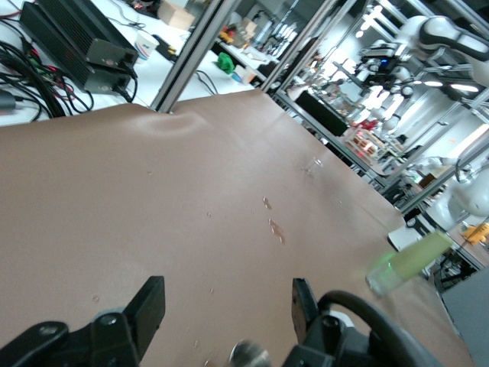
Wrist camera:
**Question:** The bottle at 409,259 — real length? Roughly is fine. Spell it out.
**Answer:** twenty-four centimetres

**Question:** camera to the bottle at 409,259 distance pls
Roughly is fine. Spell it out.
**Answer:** seventy-seven centimetres

